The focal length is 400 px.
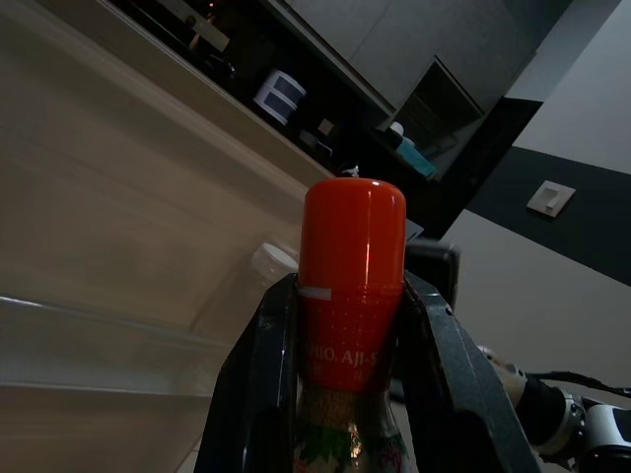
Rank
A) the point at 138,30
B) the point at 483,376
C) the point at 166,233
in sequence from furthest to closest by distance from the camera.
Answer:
the point at 166,233
the point at 138,30
the point at 483,376

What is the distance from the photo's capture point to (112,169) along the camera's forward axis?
0.934 feet

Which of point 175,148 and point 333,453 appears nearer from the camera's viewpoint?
point 333,453

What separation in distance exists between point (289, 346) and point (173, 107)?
22.7 centimetres

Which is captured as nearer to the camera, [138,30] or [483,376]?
[483,376]

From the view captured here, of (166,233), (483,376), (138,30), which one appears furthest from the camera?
(166,233)

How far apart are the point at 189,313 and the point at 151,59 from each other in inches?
8.19

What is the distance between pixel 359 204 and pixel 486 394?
0.147ft

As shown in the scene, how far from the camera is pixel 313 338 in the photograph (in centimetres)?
9.1

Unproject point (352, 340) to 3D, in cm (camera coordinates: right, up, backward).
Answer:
(0.7, -2.3, -8.7)

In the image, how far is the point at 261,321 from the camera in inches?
3.20

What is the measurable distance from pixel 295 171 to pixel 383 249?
0.23 m

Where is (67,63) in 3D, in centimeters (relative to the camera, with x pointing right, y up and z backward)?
(-14.9, 10.0, -23.4)

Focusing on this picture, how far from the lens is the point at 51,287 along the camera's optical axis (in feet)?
0.94

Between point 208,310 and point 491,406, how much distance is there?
317 mm

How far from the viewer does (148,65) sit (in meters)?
0.23

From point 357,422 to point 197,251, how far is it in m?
0.28

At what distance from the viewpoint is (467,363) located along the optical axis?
70mm

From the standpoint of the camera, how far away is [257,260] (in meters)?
0.33

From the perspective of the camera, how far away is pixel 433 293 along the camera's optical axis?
0.297ft

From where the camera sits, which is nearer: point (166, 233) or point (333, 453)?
point (333, 453)

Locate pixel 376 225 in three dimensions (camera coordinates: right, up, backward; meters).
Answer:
(0.012, 0.002, -0.090)

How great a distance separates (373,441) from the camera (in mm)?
86
